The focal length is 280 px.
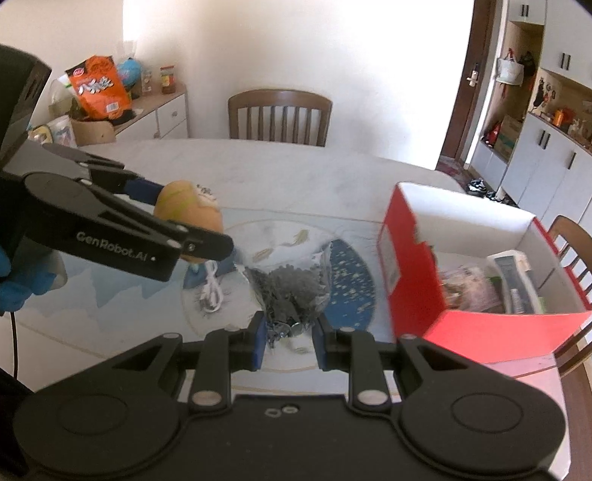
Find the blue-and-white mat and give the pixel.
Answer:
(350, 280)

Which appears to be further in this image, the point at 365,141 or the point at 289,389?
the point at 365,141

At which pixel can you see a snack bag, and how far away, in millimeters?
(100, 87), 600 millimeters

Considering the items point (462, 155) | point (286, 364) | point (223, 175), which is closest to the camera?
point (286, 364)

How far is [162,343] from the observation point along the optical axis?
0.262 ft

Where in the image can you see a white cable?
[209, 291]

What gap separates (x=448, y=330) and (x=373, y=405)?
20.2 centimetres

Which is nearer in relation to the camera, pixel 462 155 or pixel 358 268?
pixel 358 268

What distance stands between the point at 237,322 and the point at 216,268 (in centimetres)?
8.4

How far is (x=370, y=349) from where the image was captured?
0.274ft

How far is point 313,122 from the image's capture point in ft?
3.92

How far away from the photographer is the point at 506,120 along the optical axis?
191.8 cm

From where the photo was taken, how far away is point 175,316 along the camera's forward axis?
29.3 cm

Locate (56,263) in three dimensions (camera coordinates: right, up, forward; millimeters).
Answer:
(-151, -12, 131)

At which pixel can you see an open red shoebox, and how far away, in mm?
(470, 322), 202 mm

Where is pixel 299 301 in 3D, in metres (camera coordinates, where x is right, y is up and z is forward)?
(0.002, -0.030, 0.136)

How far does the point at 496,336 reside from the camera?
0.22 m

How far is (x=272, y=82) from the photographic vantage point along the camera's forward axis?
1117mm

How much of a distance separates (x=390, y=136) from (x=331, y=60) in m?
0.46

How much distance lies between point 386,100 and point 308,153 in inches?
29.98

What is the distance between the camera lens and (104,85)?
0.60 m
